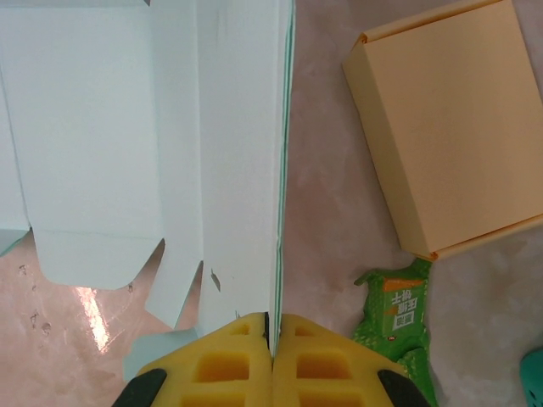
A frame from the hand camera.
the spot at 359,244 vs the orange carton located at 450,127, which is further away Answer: I'd go with the spot at 359,244.
